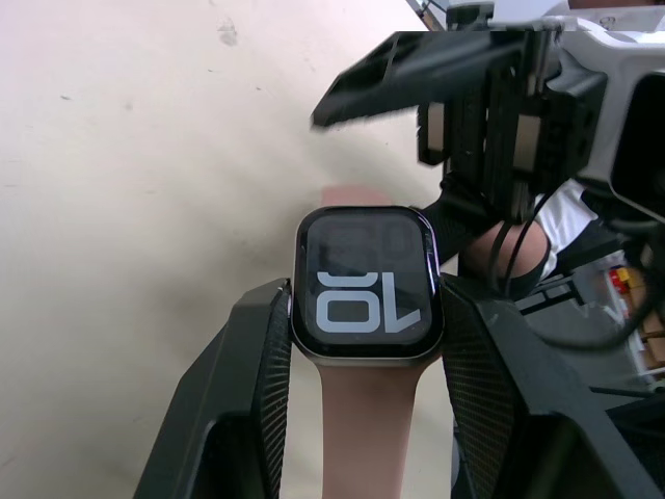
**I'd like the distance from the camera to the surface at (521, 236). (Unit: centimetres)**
19.7 centimetres

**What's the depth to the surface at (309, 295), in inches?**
3.7 inches

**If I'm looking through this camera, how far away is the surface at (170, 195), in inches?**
6.8 inches

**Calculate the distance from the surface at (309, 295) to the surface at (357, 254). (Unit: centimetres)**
1.6 centimetres

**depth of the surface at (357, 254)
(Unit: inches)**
3.9 inches

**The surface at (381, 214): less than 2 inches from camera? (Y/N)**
N

